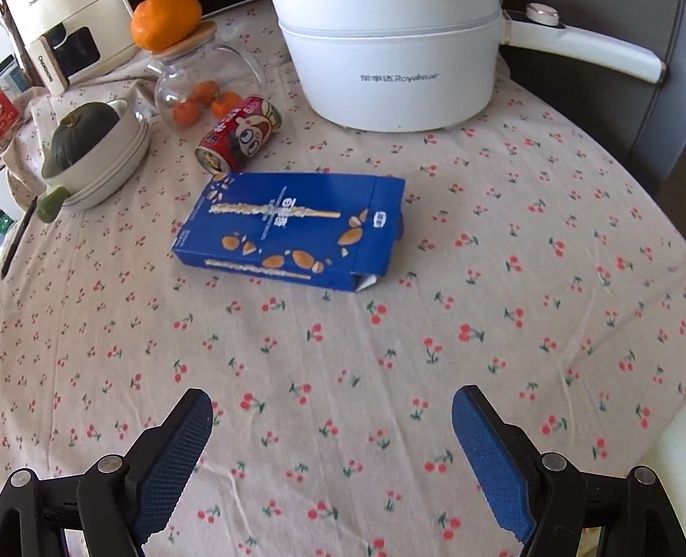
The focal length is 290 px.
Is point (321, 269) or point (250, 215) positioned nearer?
point (321, 269)

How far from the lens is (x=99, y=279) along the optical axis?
296 mm

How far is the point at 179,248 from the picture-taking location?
265mm

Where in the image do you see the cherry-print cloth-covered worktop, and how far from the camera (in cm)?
[334, 352], 22.7 cm

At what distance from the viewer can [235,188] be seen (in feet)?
0.941

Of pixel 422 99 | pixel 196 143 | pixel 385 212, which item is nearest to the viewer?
pixel 385 212

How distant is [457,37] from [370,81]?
8.6cm

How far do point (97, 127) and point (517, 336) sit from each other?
1.588 ft

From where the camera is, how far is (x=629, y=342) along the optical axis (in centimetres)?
18.5

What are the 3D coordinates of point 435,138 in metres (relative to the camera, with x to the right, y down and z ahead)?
(0.091, -0.138, 0.313)

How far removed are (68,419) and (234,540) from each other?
0.629ft

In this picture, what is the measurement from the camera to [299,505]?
17.7 centimetres

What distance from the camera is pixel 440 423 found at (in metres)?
0.192

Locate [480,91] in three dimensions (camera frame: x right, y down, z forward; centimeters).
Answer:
(13.6, -18.6, 28.6)

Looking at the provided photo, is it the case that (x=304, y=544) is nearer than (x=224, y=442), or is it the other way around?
(x=304, y=544)

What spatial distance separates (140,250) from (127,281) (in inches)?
1.38

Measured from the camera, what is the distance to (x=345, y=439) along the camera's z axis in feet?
0.645

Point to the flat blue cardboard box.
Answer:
(287, 229)

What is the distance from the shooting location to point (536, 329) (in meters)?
0.208
